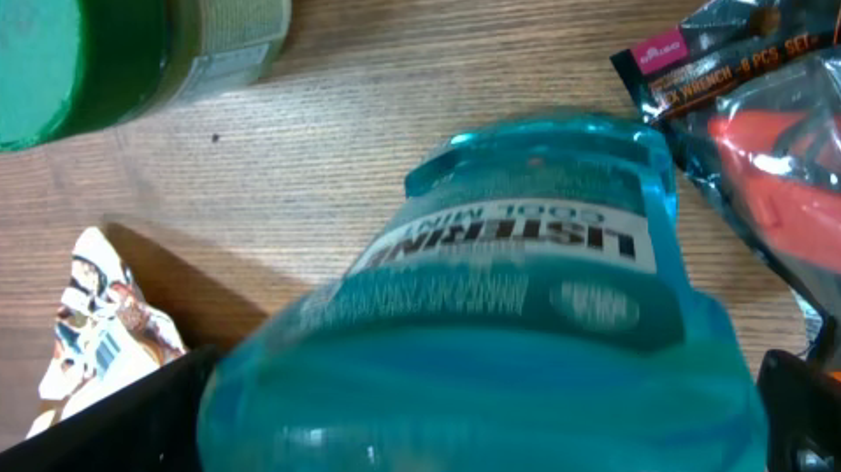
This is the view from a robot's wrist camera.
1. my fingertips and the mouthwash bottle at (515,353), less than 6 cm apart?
yes
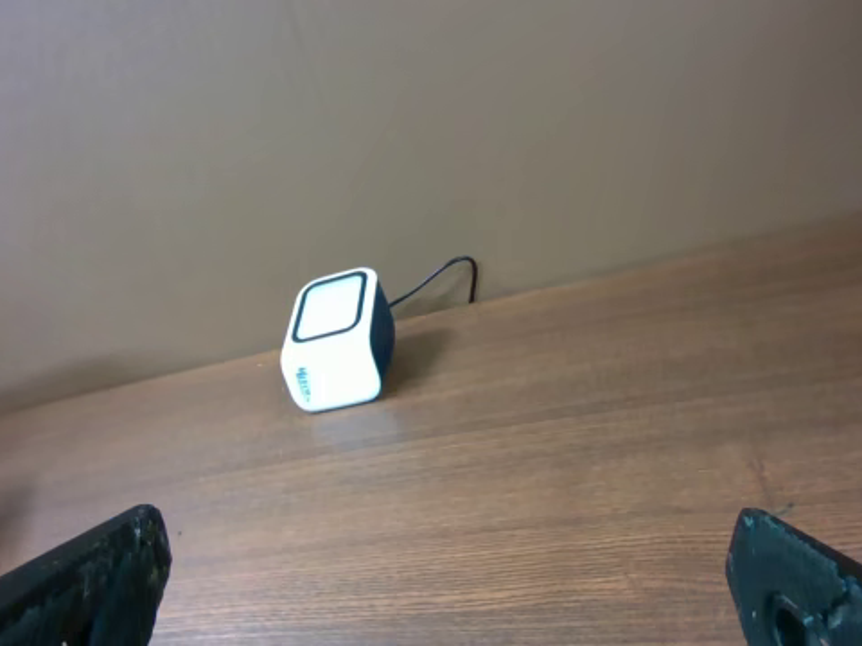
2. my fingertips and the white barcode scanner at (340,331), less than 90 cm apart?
yes
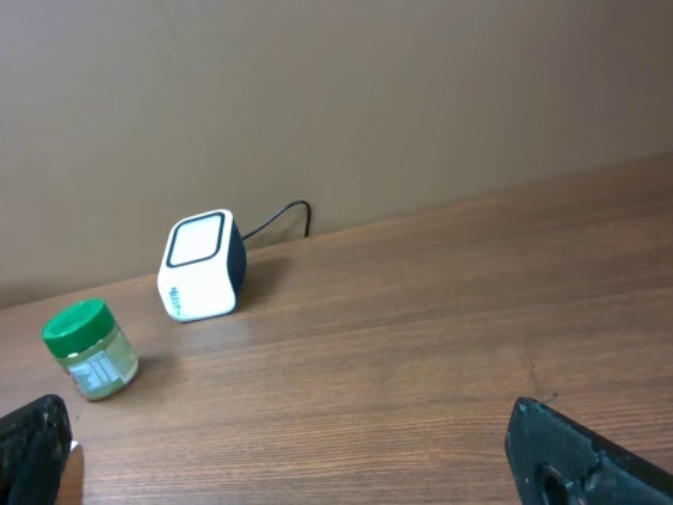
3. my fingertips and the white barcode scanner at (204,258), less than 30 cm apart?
no
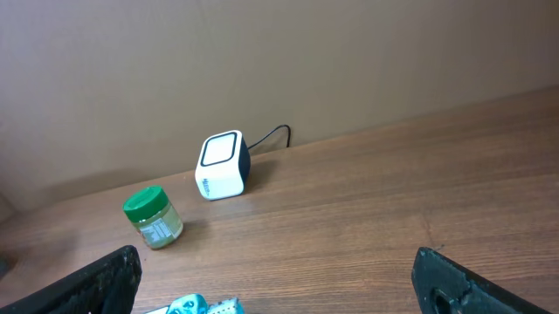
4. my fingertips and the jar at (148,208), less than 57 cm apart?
yes
